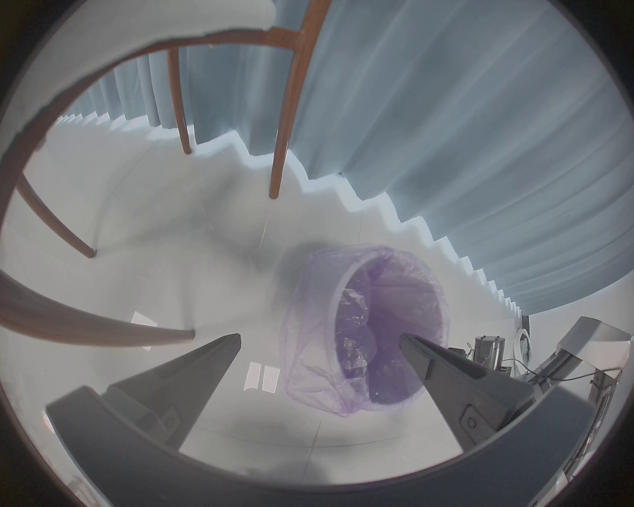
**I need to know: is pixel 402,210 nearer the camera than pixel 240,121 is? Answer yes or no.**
No

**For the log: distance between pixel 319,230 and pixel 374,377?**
395mm

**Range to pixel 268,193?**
487mm

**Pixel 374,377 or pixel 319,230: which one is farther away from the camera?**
Pixel 319,230

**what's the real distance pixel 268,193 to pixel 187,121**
482mm

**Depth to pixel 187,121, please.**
450mm

